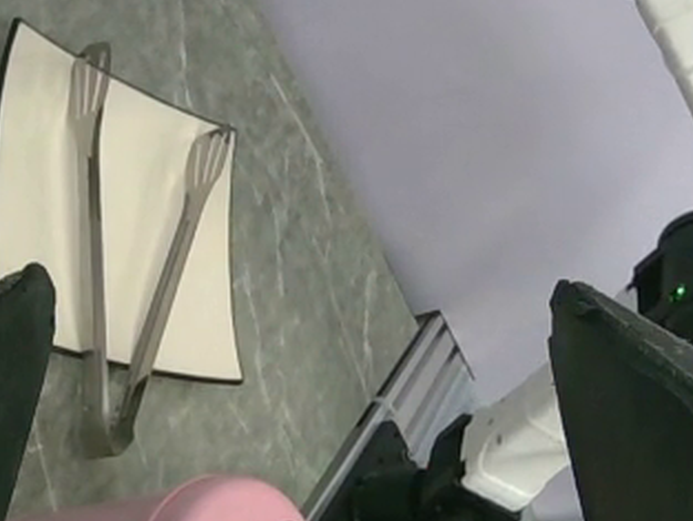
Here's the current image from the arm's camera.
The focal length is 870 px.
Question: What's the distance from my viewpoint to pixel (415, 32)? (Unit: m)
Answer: 0.861 m.

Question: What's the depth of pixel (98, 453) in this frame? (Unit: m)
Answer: 0.524 m.

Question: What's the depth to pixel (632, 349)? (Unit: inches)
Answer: 4.4 in.

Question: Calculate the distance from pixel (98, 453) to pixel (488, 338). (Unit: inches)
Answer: 21.6 in.

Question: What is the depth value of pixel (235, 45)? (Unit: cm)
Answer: 80.1 cm.

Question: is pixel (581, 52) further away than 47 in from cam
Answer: No.

